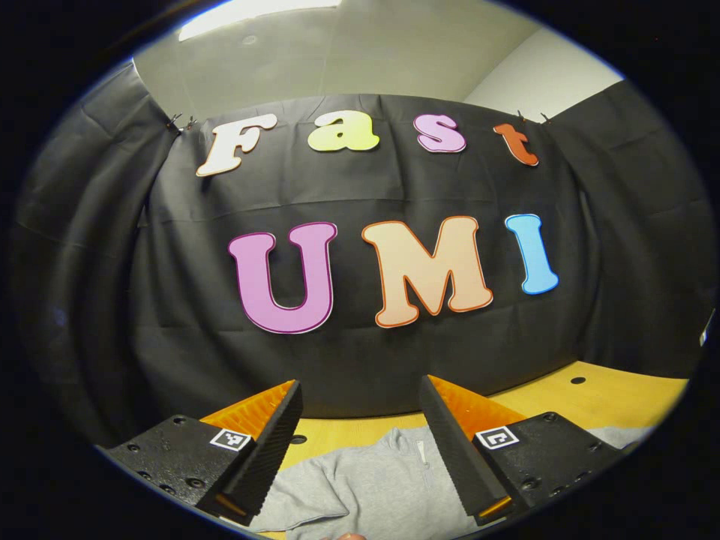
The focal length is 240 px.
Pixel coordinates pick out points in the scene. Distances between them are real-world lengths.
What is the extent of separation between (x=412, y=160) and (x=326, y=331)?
641mm

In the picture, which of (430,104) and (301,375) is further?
(430,104)

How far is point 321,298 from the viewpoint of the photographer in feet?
1.999

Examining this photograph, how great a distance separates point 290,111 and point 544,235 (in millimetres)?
1061

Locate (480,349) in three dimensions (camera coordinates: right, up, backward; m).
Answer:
(0.334, -0.251, -0.572)

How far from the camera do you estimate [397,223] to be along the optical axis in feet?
2.104

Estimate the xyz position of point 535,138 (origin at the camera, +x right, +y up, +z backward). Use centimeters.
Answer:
(79.8, 68.7, -70.8)

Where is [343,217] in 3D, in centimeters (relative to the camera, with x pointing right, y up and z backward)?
(-4.4, 16.5, -64.4)

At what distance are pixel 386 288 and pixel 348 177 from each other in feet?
1.267

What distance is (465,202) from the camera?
0.658 meters

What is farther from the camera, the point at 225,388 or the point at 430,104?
the point at 430,104

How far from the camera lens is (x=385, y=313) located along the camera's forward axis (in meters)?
0.608

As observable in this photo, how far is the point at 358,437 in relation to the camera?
0.468m

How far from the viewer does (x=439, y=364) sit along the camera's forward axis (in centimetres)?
59.0

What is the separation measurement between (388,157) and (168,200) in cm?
76.8

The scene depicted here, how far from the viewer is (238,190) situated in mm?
644

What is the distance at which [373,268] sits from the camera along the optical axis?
0.631 m

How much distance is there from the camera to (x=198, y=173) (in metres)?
0.643

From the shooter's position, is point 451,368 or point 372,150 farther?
point 372,150

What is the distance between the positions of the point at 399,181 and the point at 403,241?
0.222 meters

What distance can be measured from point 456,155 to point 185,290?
39.67 inches
